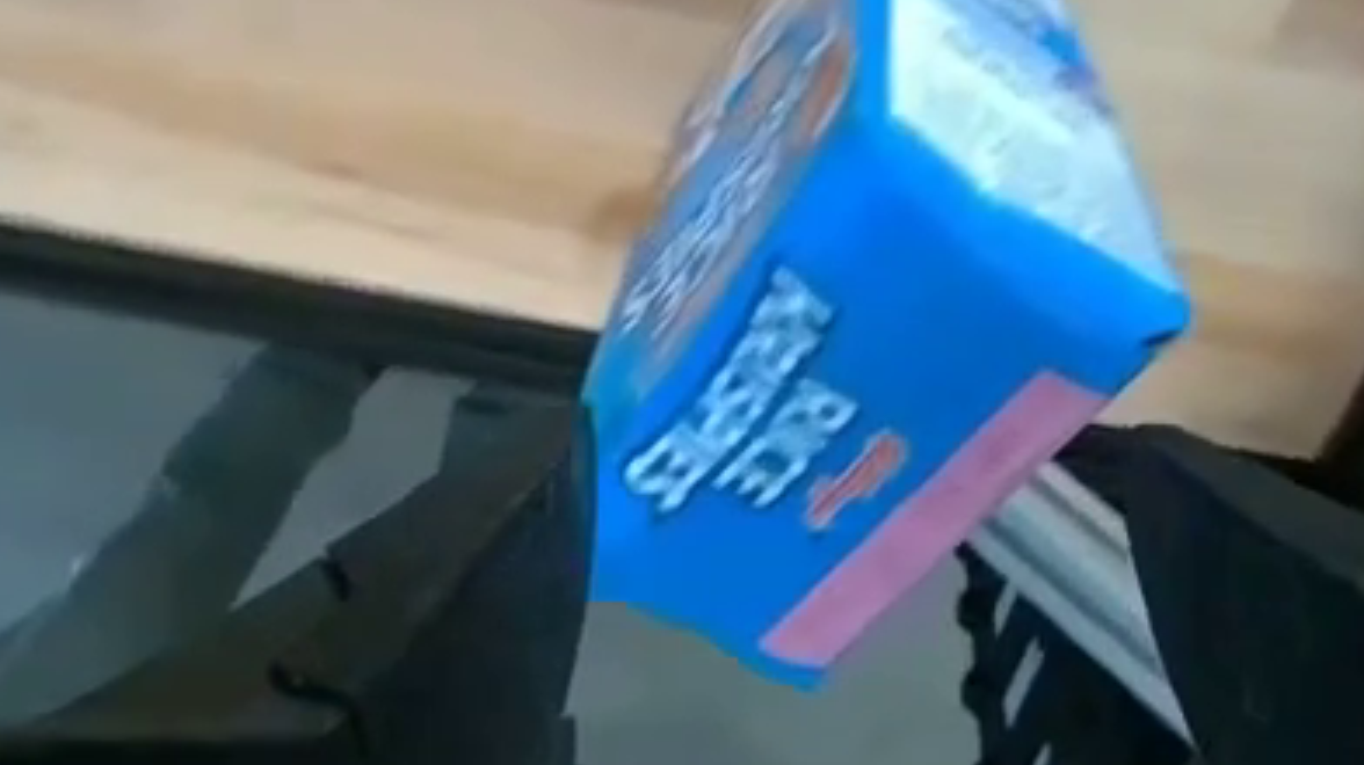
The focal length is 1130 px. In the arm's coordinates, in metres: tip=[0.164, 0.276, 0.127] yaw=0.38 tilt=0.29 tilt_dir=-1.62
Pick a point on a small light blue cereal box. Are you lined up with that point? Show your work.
Small light blue cereal box: at (885, 266)
Going straight down, the gripper lands at: (874, 404)
Error right in the picture ≈ 0.000 m
Error up in the picture ≈ 0.016 m
Picture right, in the arm's axes = (cos(yaw), sin(yaw)) = (cos(0.38), sin(0.38)) = (0.929, 0.371)
Picture up, in the arm's axes = (-sin(yaw), cos(yaw)) = (-0.371, 0.929)
Move = error right × picture right + error up × picture up = 0.000 × (0.929, 0.371) + 0.016 × (-0.371, 0.929) = (-0.006, 0.015) m
Goal = tip + move = (0.164, 0.276) + (-0.006, 0.015) = (0.158, 0.291) m
Length of the move = √((-0.006)² + 0.015²) = 0.016 m
Lined up (within 0.02 m)? 0.016 < 0.02, so yes
